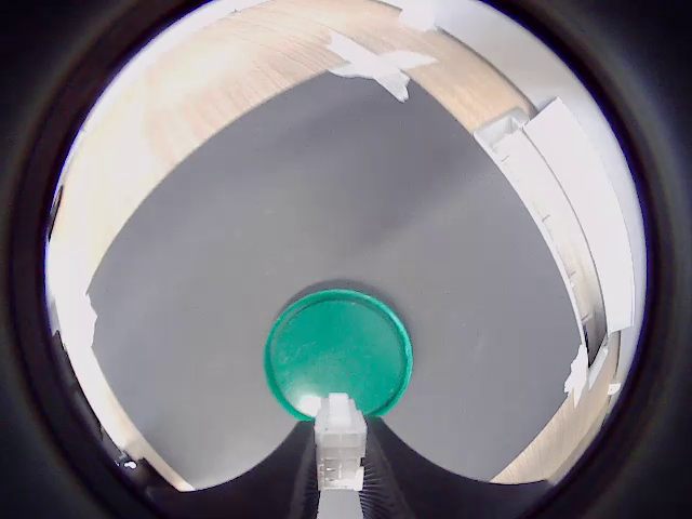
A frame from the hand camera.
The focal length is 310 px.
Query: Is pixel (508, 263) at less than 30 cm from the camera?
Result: Yes.
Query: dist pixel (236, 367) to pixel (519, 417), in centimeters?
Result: About 22.5 cm.
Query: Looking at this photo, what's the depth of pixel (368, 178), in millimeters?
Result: About 185 mm.
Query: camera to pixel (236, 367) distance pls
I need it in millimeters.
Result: About 165 mm.
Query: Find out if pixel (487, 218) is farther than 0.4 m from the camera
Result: No.
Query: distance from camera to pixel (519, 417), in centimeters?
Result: About 17.9 cm.
